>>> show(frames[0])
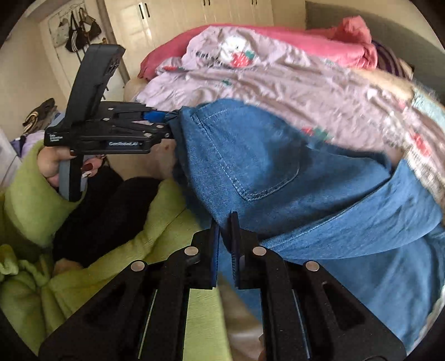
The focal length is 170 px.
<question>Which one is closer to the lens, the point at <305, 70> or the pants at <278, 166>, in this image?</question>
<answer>pants at <278, 166></answer>
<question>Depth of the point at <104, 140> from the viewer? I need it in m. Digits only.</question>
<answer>0.125</answer>
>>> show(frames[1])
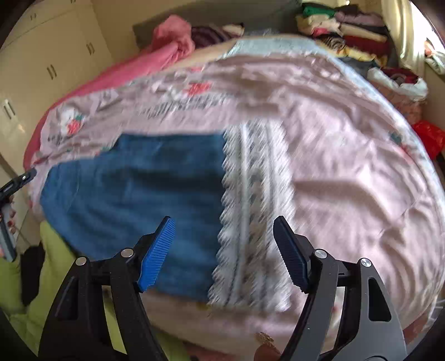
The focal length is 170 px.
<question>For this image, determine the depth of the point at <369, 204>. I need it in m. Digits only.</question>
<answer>0.133</answer>
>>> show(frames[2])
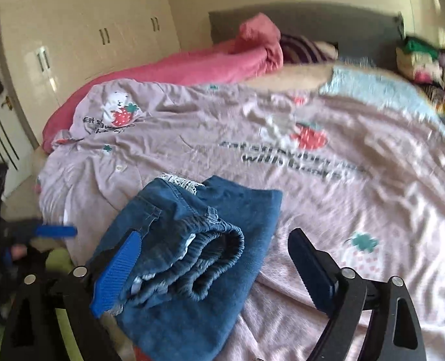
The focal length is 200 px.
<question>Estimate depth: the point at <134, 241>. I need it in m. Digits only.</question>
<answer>0.101</answer>
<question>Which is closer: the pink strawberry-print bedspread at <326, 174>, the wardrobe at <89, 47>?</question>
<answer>pink strawberry-print bedspread</answer>
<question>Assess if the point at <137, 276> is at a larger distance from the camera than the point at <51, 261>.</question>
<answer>no</answer>
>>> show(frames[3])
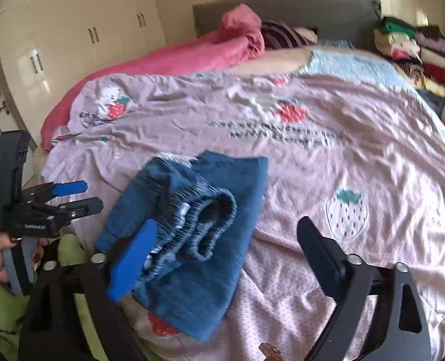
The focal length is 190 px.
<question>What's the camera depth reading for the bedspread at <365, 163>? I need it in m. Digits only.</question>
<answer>0.234</answer>
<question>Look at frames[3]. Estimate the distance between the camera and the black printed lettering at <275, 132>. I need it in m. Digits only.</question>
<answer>0.331</answer>
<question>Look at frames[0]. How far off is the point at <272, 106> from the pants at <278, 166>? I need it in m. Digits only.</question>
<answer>0.189</answer>
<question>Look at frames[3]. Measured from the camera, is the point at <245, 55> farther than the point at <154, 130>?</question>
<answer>yes</answer>
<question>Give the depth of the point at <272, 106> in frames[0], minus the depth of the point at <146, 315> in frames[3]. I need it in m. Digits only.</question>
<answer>0.114</answer>
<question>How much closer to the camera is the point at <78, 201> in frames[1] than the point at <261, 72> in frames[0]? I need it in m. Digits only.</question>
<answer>0.168</answer>
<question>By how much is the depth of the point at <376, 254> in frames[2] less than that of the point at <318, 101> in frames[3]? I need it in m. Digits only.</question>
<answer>0.222</answer>
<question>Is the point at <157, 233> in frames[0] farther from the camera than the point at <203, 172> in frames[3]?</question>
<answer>no</answer>
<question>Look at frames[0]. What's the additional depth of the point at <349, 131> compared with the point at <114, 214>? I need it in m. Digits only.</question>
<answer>0.033</answer>
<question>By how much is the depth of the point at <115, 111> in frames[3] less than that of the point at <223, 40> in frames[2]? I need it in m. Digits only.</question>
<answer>1.310</answer>
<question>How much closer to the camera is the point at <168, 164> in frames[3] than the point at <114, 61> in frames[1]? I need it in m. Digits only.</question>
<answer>1.733</answer>
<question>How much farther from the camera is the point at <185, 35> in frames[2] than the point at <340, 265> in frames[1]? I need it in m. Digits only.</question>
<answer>2.186</answer>
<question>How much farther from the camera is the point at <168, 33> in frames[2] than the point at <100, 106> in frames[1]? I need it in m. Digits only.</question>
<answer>1.645</answer>
